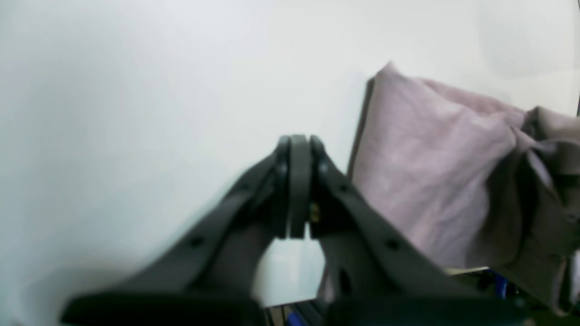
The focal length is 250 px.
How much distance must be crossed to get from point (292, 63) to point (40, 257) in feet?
0.490

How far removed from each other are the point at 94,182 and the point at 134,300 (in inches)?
3.62

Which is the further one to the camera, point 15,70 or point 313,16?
point 313,16

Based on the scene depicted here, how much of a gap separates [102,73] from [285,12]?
9.2cm

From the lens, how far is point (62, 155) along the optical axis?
10.0 centimetres

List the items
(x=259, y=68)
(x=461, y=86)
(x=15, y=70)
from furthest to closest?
(x=461, y=86)
(x=259, y=68)
(x=15, y=70)

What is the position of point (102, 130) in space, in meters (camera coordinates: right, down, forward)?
(-0.082, -0.015, 0.105)

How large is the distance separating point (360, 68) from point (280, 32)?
0.060m

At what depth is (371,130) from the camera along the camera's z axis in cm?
16.2

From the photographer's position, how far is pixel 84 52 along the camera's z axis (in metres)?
0.096

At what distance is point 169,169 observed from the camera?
0.395 feet

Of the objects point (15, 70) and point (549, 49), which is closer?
point (15, 70)

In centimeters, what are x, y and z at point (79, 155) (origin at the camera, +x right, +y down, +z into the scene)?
(-9.1, -0.4, 10.2)

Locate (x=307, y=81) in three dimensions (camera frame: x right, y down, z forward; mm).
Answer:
(7, -50, 147)

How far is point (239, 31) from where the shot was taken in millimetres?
123

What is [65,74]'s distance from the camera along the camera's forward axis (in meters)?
0.095

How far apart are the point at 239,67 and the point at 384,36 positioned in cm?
10.5

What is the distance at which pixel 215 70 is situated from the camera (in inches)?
4.78

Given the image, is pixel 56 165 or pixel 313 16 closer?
pixel 56 165

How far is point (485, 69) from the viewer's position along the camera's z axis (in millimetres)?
232

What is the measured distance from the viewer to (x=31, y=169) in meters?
0.095

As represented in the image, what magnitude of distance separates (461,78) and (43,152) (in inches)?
11.21

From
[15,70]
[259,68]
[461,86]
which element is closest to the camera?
[15,70]
